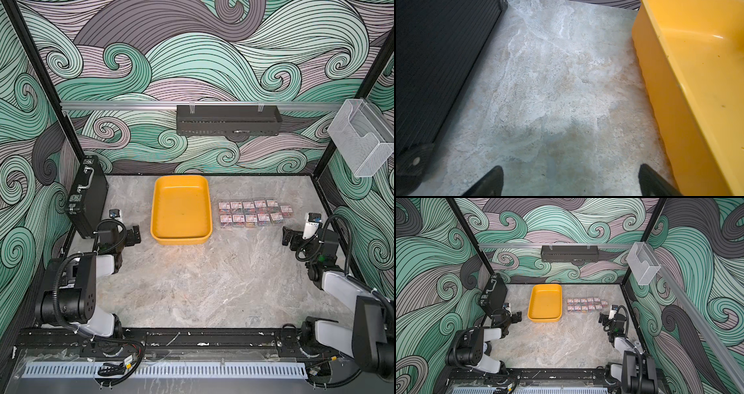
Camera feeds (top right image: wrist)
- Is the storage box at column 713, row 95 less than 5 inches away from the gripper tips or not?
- no
